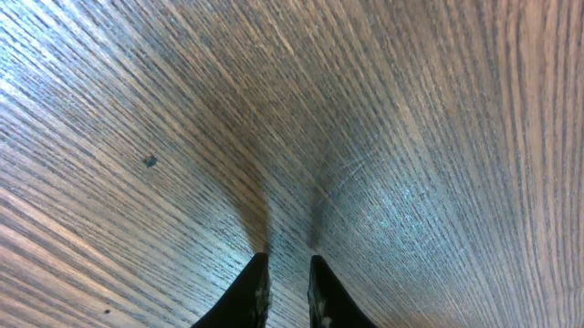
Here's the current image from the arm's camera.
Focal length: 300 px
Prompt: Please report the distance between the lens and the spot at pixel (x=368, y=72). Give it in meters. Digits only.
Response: 0.072

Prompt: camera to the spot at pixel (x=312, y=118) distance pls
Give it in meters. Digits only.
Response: 0.076

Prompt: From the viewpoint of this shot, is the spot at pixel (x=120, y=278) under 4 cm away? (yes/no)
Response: No

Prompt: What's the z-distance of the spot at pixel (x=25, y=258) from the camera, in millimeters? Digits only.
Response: 85

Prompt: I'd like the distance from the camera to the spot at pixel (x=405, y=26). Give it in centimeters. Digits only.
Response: 6.7

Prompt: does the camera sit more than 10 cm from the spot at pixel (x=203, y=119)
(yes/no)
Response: No

